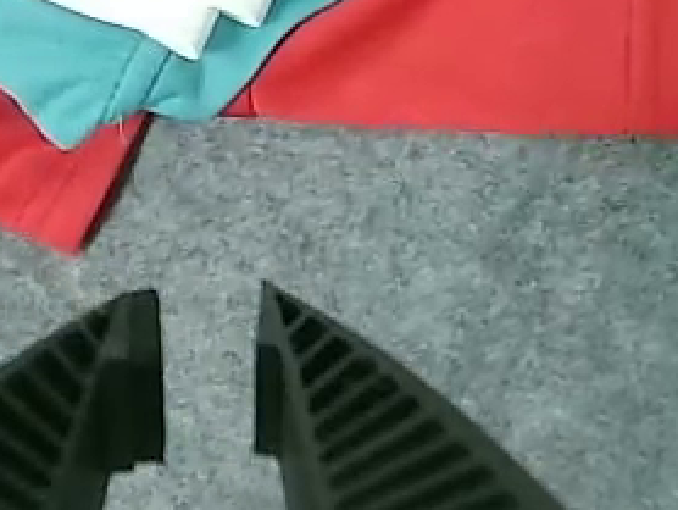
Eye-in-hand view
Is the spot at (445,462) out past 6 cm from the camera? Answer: Yep
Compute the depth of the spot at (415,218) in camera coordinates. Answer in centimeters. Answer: 26.8 cm
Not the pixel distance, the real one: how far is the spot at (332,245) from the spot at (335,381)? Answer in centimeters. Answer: 15.9 cm
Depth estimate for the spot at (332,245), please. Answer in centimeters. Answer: 27.3 cm
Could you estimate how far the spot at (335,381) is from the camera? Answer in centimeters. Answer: 11.5 cm
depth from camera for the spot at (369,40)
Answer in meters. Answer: 0.263 m
